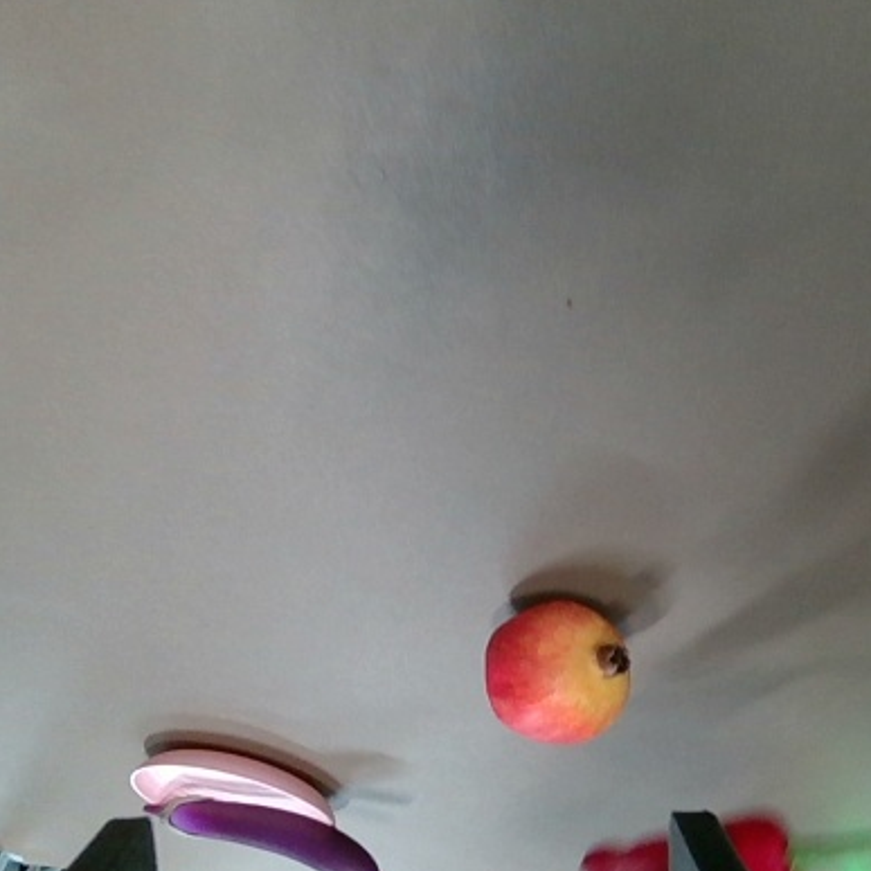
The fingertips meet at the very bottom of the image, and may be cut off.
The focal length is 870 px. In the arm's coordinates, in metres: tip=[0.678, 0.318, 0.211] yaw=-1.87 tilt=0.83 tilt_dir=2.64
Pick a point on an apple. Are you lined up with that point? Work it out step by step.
Apple: at (559, 665)
Going straight down, the gripper lands at: (565, 192)
Gap right in the image: about 0.024 m
Gap up in the image: about -0.233 m
Image right, in the arm's axes = (cos(yaw), sin(yaw)) = (cos(-1.87), sin(-1.87)) = (-0.295, -0.956)
Image up, in the arm's axes = (-sin(yaw), cos(yaw)) = (0.956, -0.295)
Move = gap right * image right + gap up * image up = 0.024 * (-0.295, -0.956) + (-0.233) * (0.956, -0.295) = (-0.230, 0.046) m
New position = tip + move = (0.678, 0.318) + (-0.230, 0.046) = (0.448, 0.364) m
Length of the move = sqrt((-0.230)^2 + 0.046^2) = 0.235 m
Lined up (within 0.02 m)? 0.235 >= 0.02, so no
